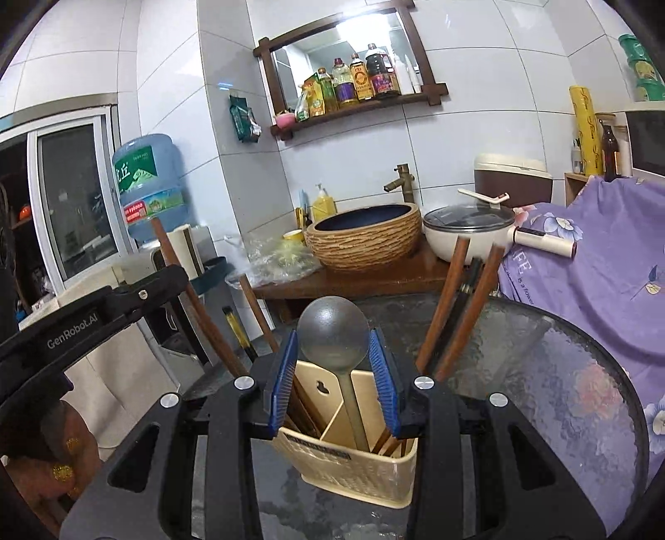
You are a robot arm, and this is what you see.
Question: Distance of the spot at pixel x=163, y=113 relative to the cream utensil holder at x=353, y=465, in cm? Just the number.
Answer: 125.4

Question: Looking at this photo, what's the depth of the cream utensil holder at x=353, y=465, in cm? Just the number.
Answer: 13.8

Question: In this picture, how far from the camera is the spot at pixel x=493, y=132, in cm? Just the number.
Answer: 76.6

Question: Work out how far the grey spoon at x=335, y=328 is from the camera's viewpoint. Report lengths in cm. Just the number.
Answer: 12.1

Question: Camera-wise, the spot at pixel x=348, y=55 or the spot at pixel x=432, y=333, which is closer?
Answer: spot at pixel x=432, y=333

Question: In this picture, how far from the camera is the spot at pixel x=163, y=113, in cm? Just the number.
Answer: 76.4

